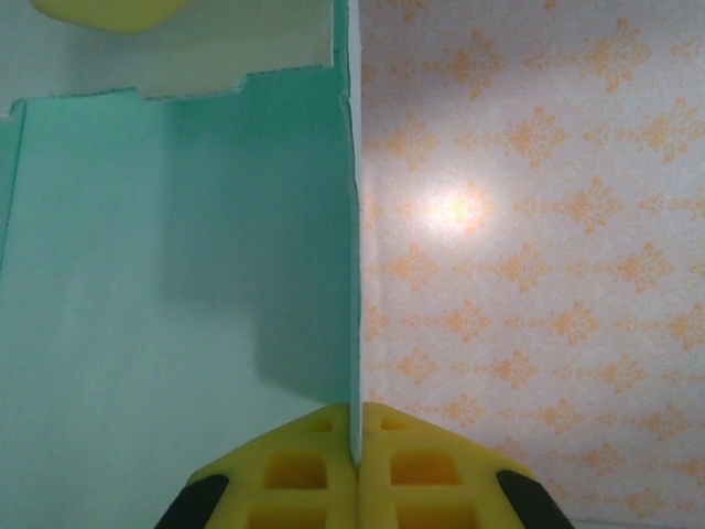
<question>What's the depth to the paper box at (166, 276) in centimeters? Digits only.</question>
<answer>15.0</answer>
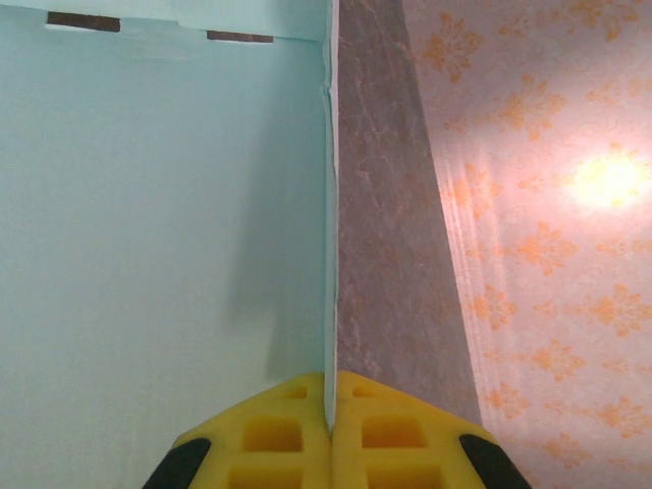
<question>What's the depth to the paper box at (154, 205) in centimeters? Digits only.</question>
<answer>13.0</answer>
